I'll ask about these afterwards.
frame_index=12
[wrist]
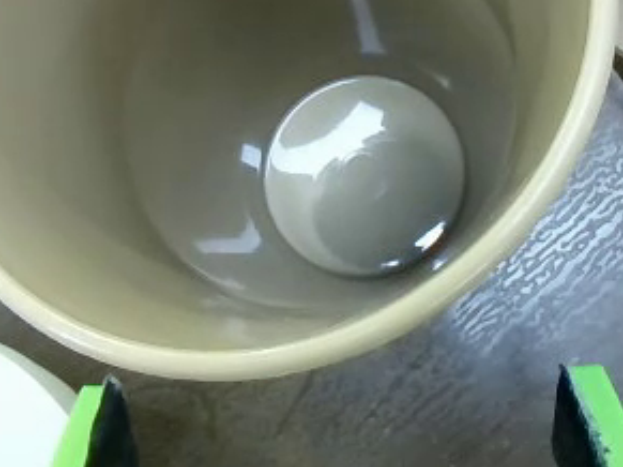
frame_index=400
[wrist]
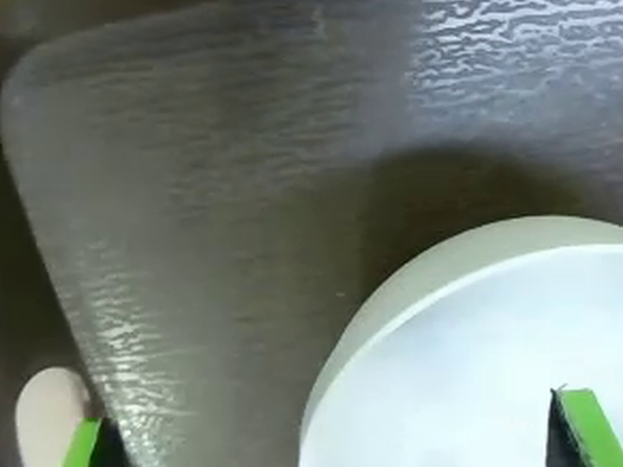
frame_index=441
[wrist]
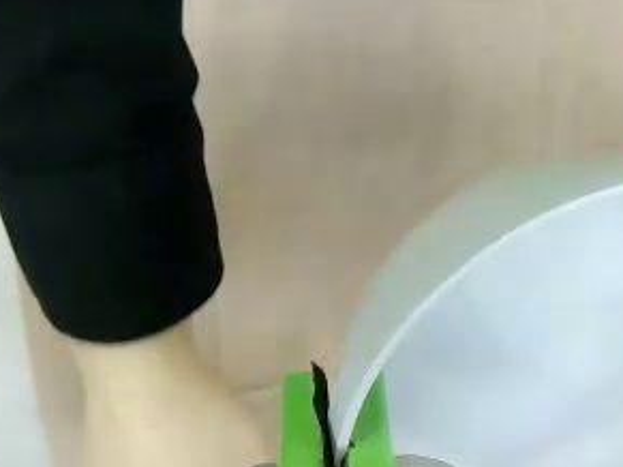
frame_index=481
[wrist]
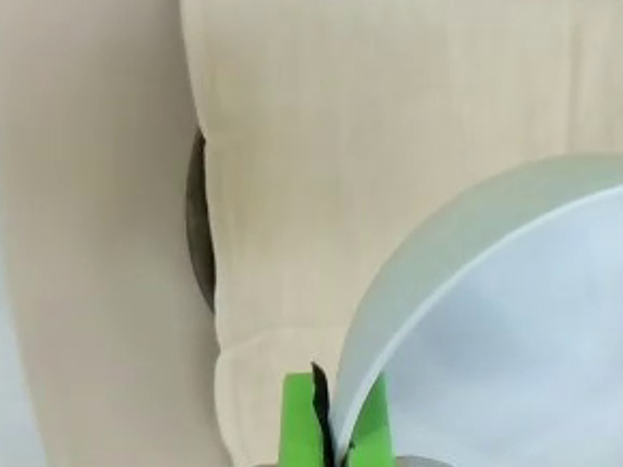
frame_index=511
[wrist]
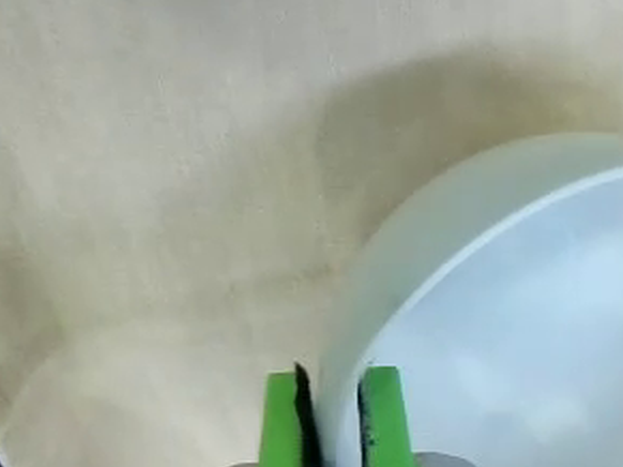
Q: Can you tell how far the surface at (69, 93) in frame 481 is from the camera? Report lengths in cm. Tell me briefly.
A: Looks like 39.3 centimetres.
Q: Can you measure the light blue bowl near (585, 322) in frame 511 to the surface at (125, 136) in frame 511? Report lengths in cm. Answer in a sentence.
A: I'd say 11.4 centimetres.
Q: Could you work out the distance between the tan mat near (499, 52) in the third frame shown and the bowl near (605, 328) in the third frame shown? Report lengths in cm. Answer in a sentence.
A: I get 28.3 centimetres.
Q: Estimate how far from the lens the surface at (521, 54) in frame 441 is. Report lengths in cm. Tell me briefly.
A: Depth: 42.1 centimetres.
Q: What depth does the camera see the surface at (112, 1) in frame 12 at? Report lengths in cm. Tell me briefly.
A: Approximately 13.5 centimetres.
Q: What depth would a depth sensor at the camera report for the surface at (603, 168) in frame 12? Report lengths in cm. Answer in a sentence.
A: It's about 23.3 centimetres away.
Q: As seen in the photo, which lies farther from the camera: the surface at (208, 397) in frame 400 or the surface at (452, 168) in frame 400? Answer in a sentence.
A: That's the surface at (208, 397) in frame 400.
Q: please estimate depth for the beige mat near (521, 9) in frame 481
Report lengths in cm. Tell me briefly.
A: Approximately 38.4 centimetres.
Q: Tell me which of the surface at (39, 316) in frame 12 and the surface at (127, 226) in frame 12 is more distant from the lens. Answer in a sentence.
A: My answer is the surface at (127, 226) in frame 12.
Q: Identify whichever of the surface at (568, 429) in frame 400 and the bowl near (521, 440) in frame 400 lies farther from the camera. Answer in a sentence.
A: The bowl near (521, 440) in frame 400 is farther.
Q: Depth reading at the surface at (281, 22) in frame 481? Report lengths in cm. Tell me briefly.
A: 37.6 centimetres.
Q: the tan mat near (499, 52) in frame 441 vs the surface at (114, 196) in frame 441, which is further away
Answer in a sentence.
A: The tan mat near (499, 52) in frame 441 is the farther one.
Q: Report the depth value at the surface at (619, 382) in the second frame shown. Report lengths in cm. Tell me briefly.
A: Somewhere near 18.9 centimetres.
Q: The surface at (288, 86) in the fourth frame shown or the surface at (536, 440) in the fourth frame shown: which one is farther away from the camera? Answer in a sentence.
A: It would be the surface at (288, 86) in the fourth frame shown.
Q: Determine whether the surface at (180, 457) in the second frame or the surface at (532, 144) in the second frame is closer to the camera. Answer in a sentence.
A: The surface at (532, 144) in the second frame is nearer.
